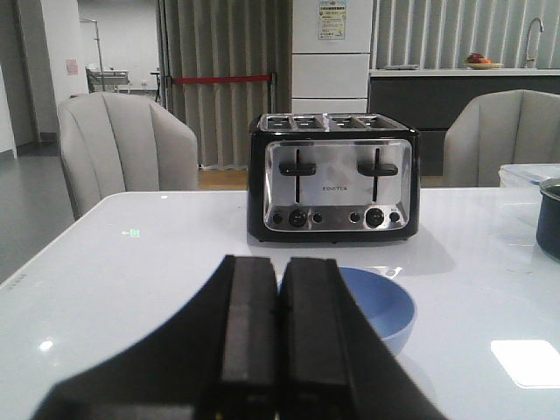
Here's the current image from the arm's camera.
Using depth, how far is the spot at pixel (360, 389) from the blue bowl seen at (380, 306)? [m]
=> Approximately 0.393 meters.
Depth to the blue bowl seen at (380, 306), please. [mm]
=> I'd say 441 millimeters.
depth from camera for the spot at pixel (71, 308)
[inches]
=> It's about 19.5 inches away.
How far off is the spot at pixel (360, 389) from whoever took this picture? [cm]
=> Maybe 6.8 centimeters.
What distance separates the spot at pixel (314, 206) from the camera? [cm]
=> About 63.8 centimeters.
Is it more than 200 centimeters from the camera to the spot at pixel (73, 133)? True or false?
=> False.
